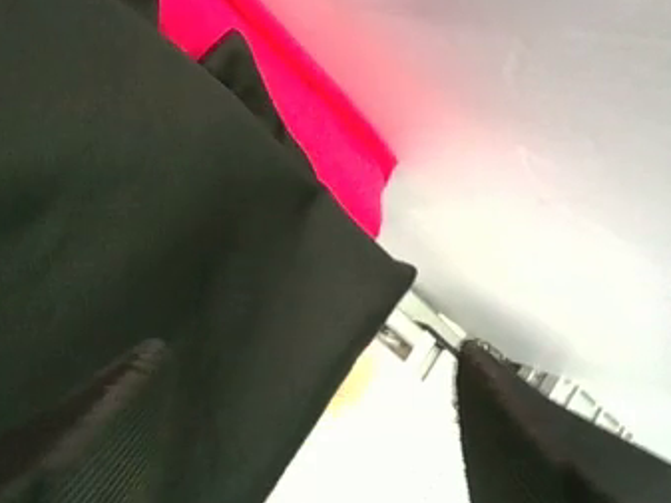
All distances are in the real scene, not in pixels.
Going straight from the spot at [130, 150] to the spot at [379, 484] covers 240 mm.
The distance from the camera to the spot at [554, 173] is 249 mm.
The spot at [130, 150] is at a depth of 199 mm.
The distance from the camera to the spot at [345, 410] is 364 mm.
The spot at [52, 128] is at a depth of 186 mm.
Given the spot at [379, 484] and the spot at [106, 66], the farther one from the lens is the spot at [379, 484].
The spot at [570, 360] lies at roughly 407 mm from the camera.
